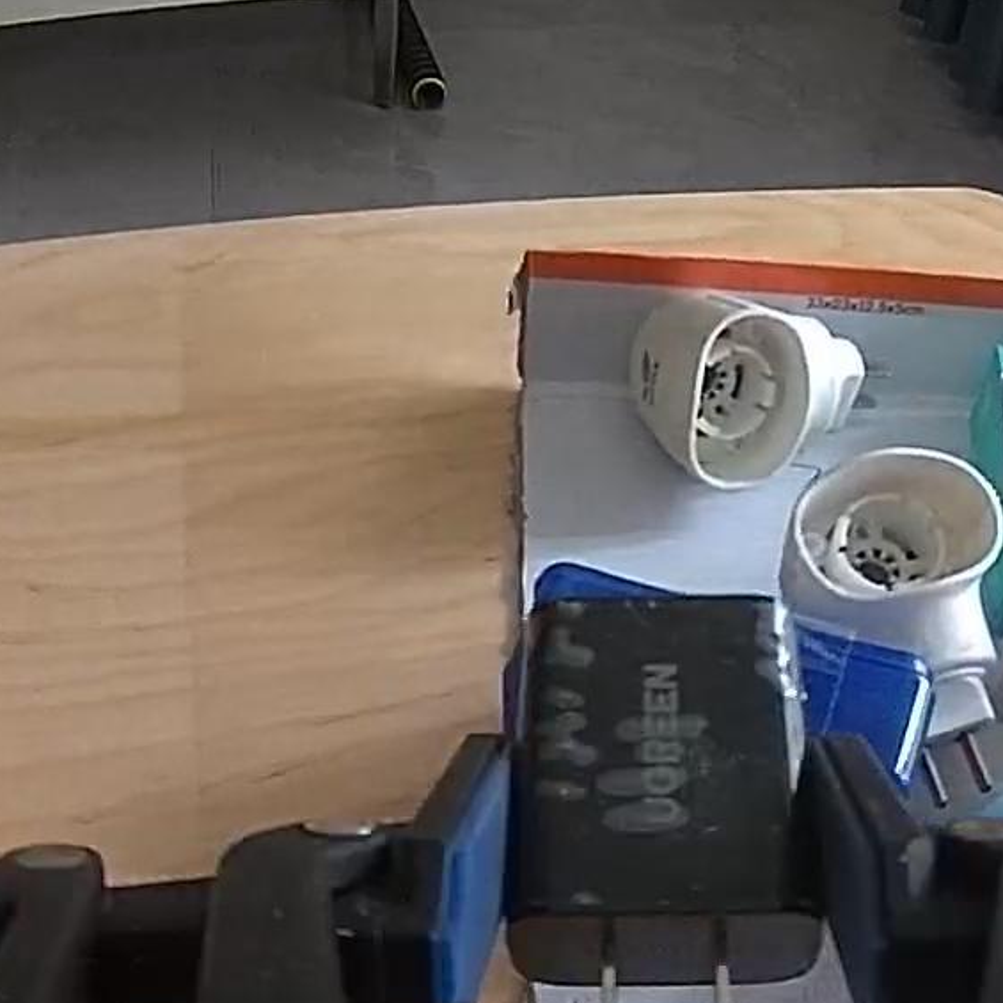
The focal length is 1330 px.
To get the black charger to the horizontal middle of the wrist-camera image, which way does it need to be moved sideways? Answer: left
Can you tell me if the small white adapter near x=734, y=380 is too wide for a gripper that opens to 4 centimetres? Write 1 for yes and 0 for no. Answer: 1
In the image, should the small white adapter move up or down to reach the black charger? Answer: down
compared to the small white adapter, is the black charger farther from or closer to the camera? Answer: closer
